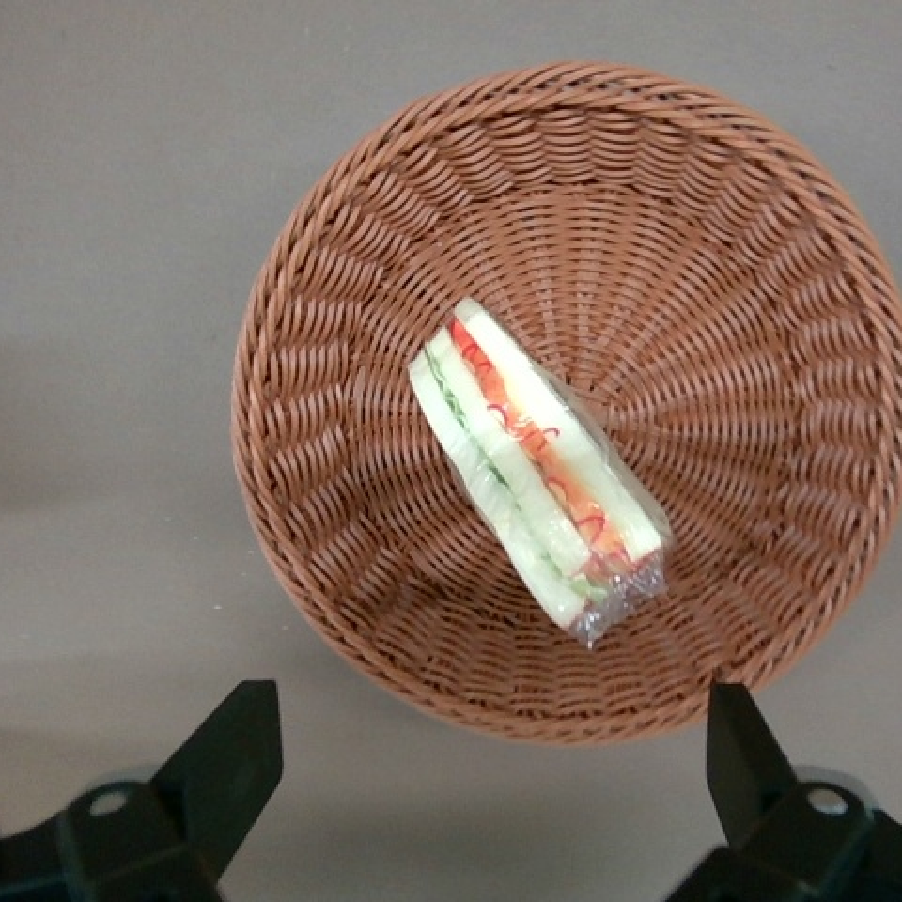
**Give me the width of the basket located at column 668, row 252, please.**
approximately 28.6 cm

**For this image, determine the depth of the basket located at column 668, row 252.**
approximately 33.4 cm

